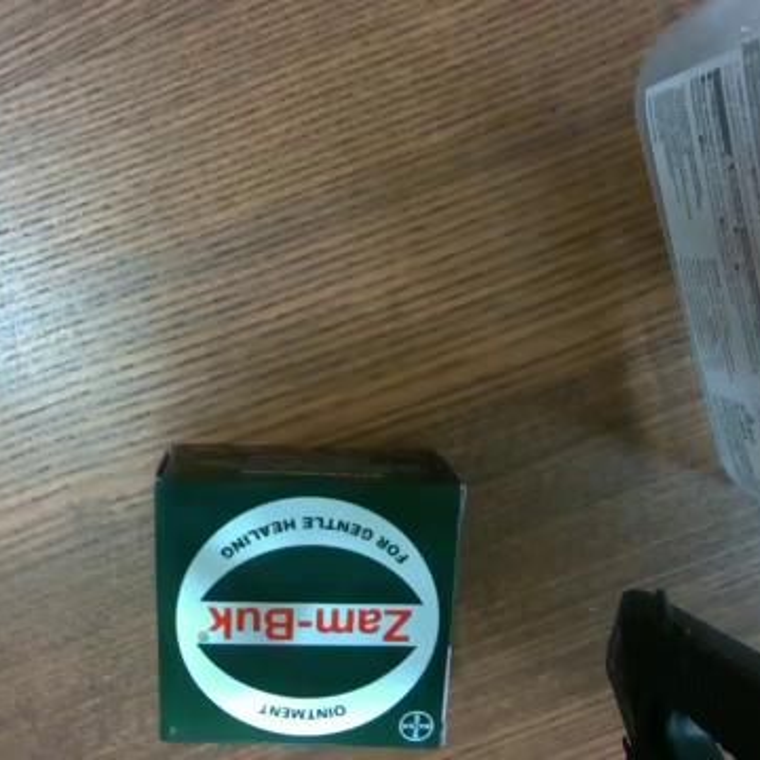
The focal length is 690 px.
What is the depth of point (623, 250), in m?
0.154
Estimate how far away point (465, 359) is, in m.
0.159
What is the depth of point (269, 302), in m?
0.158
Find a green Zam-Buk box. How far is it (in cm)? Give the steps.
Location: (307, 535)
Endpoints: (159, 593), (452, 599)
Size in pixels = √((452 − 159)² + (599 − 593)²) = 293 px
Real size ≈ 6.2 cm
Distance from the camera = focal length × real size / size in pixels = 690 × 6.2 / 293 = 14.6 cm
